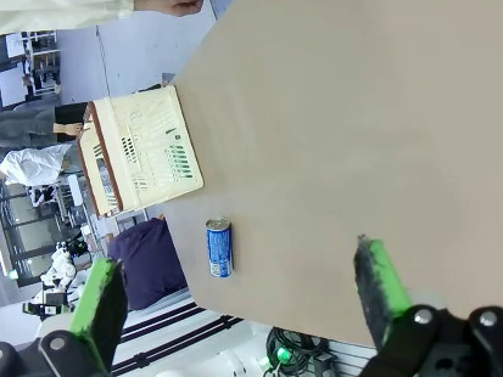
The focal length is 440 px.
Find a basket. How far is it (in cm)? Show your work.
Location: (139, 161)
Opposite edges: (119, 97), (152, 204)
Size in pixels = √((152 - 119)² + (204 - 97)²) = 112 px
Actual size ≈ 25.4 cm
Depth = focal length · actual size / size in pixels = 440 · 25.4 / 112 = 99.8 cm
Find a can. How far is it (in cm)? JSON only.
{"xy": [219, 229], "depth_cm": 90.5}
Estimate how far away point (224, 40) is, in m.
0.78
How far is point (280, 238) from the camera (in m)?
0.77
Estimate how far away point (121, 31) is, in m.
4.63
